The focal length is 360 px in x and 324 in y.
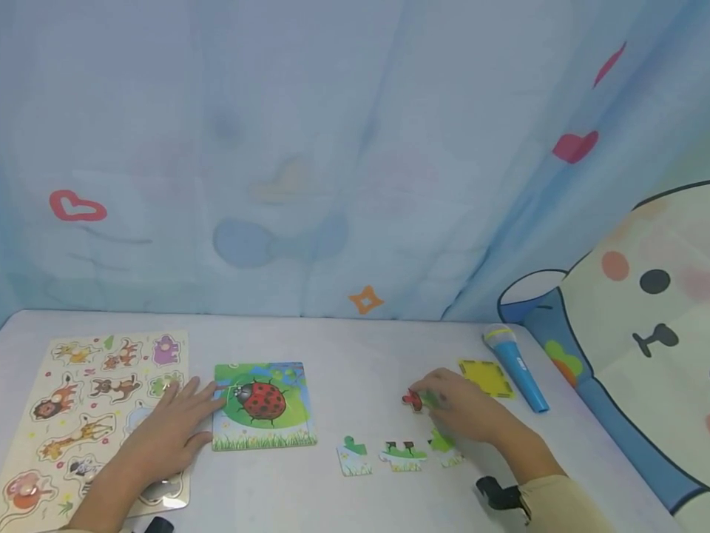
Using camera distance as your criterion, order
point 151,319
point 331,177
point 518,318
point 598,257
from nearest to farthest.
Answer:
point 331,177, point 151,319, point 598,257, point 518,318

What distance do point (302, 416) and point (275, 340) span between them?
16.1 cm

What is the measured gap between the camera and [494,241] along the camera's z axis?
0.668m

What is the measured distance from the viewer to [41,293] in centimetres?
52.2

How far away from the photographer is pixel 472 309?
785mm

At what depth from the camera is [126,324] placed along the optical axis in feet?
1.939

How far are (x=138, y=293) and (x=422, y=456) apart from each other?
53.7 cm

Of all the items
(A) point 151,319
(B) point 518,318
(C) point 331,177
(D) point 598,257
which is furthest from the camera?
(B) point 518,318

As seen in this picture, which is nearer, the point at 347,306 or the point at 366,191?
the point at 366,191

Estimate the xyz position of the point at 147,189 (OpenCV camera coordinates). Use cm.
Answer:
(-27.0, -11.3, 43.5)

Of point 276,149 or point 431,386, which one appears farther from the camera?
point 431,386

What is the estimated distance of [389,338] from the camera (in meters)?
0.740

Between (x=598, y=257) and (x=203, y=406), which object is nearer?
(x=203, y=406)

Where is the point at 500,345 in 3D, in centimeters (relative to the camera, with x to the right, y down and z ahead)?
(26.7, 16.6, 75.3)

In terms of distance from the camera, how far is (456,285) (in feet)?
2.378

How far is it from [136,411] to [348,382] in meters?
0.335

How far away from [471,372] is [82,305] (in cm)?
71.6

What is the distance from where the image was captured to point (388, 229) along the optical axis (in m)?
0.585

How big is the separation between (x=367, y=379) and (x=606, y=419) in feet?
1.285

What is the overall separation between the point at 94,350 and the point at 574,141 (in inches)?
31.39

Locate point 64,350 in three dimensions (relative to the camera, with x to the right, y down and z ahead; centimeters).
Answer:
(-46.6, 15.1, 51.1)

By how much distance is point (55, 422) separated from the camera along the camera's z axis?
430 millimetres

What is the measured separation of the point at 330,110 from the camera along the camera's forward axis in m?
0.414
